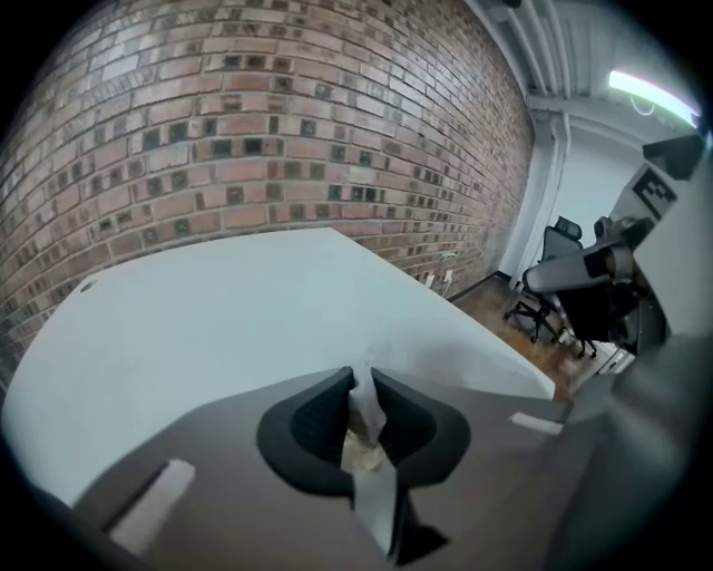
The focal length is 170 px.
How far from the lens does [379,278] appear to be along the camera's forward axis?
0.269 metres

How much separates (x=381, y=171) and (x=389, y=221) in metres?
0.196

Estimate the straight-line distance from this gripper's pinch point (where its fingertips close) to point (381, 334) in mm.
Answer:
66

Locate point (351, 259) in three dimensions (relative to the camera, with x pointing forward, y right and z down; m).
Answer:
(0.322, -0.011, -0.049)

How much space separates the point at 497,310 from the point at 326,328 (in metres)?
2.073

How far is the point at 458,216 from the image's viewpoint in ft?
2.974

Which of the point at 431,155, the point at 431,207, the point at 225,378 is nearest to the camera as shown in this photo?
the point at 225,378

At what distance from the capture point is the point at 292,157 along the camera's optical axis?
0.366 meters

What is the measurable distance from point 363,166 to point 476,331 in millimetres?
547

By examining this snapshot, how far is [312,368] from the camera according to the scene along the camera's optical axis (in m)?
0.136

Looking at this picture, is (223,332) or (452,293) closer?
(223,332)

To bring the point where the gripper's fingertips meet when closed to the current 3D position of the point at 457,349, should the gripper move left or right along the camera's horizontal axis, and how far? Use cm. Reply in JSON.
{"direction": "right", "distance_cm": 9.9}

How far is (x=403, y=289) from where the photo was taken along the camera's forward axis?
0.809 feet

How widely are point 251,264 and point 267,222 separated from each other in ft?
0.687

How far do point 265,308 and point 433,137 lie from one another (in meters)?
0.859

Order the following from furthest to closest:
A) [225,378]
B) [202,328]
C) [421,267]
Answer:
[421,267] → [202,328] → [225,378]

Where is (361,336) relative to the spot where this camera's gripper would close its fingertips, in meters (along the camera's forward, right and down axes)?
(0.060, -0.003, 0.001)

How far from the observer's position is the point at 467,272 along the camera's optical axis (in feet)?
4.658

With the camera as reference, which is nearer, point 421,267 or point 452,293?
point 421,267

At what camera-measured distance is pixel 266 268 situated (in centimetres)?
26.8

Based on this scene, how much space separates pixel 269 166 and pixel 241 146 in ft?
0.286

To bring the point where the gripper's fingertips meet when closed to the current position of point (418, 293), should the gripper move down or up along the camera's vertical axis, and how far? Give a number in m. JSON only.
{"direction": "up", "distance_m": 0.039}

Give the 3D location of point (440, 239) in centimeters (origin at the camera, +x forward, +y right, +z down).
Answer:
(90.8, 48.8, -26.4)

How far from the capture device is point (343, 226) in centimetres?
55.5

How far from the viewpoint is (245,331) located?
157 millimetres

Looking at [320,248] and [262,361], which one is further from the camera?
[320,248]

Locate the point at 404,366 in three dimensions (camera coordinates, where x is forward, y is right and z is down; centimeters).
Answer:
(14.4, 4.4, 7.6)
